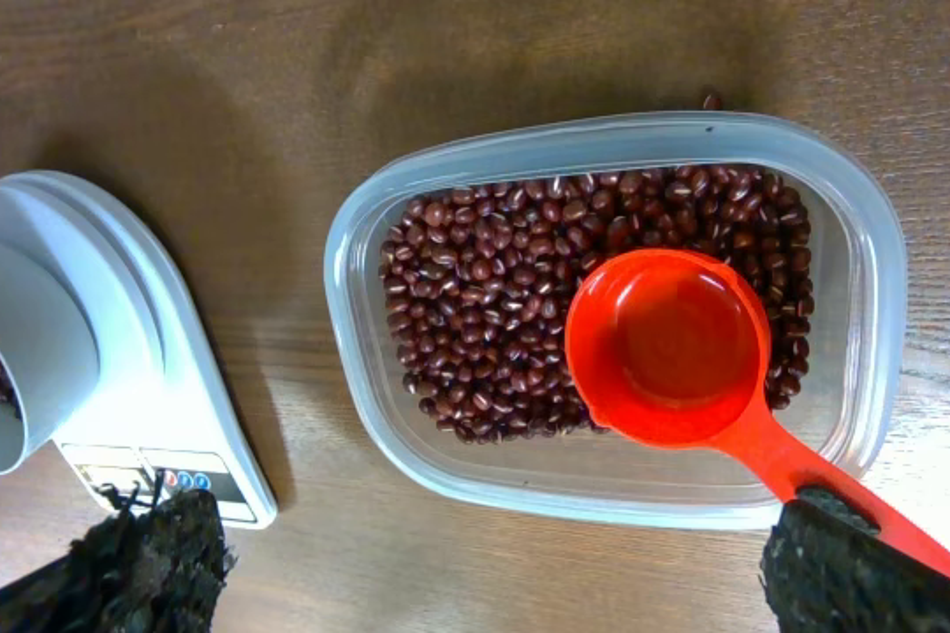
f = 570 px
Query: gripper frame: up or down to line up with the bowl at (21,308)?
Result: Move down.
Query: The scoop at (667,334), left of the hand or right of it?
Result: Going by the photo, right.
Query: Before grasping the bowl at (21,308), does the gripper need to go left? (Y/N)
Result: Y
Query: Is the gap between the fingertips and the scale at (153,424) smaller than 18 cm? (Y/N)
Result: N
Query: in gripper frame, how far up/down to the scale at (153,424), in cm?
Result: Shift 12.2 cm down.
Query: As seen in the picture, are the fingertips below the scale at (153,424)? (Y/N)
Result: Y.
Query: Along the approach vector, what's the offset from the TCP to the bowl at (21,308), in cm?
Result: Estimated 15.9 cm.
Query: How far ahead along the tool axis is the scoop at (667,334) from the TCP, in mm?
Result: The scoop at (667,334) is 90 mm ahead.
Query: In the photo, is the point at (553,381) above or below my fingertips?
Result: In the photo, the point at (553,381) is above the fingertips.
